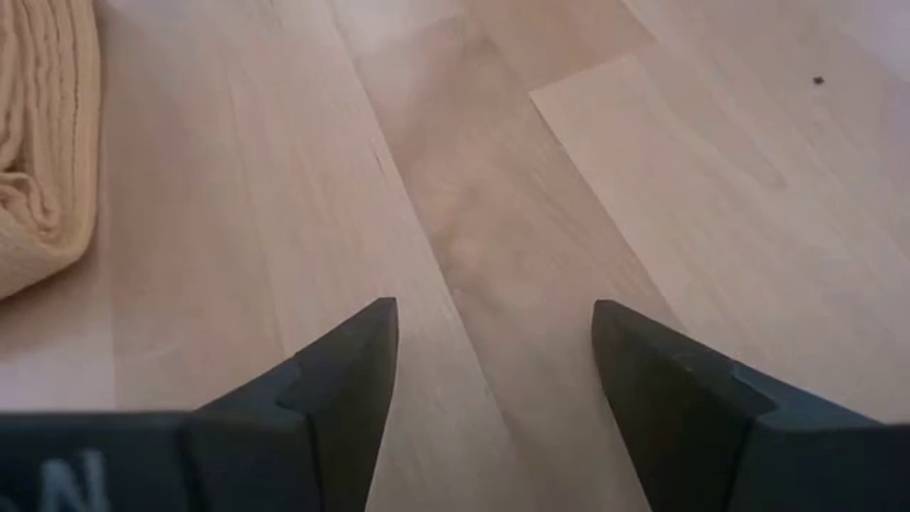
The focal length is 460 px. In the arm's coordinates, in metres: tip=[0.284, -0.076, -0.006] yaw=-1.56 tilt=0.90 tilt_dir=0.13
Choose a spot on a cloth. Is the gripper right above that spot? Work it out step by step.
Cloth: pixel (49, 33)
Spot straight below the gripper: (506, 343)
Error right in the image ~ -0.164 m
Error up in the image ~ 0.119 m
Image right, in the arm's axes = (cos(yaw), sin(yaw)) = (cos(-1.56), sin(-1.56)) = (0.011, -1.000)
Image up, in the arm's axes = (-sin(yaw), cos(yaw)) = (1.000, 0.011)
Move = error right * image right + error up * image up = -0.164 * (0.011, -1.000) + 0.119 * (1.000, 0.011) = (0.117, 0.165) m
Goal = tip + move = (0.284, -0.076) + (0.117, 0.165) = (0.401, 0.089) m
Length of the move = sqrt(0.117**2 + 0.165**2) = 0.202 m
Lined up (within 0.02 m)? 0.202 >= 0.02, so no
